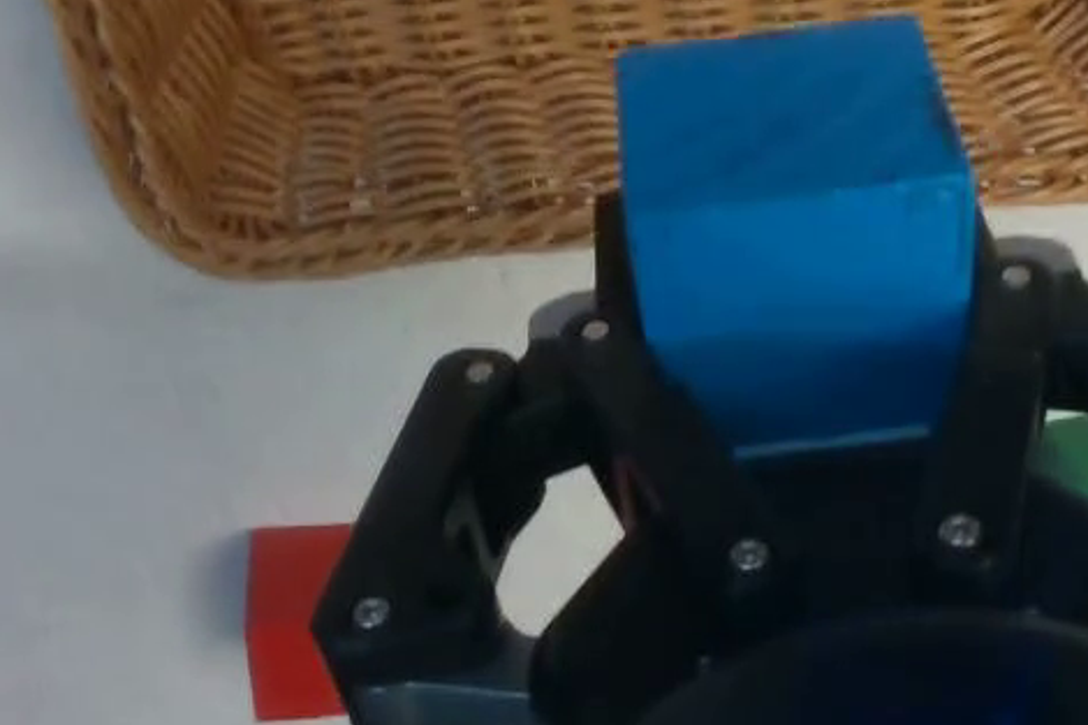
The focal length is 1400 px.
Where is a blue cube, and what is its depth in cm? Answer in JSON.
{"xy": [802, 223], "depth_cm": 16.4}
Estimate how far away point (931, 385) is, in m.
0.176
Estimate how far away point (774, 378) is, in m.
0.175
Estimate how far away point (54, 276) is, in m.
0.433
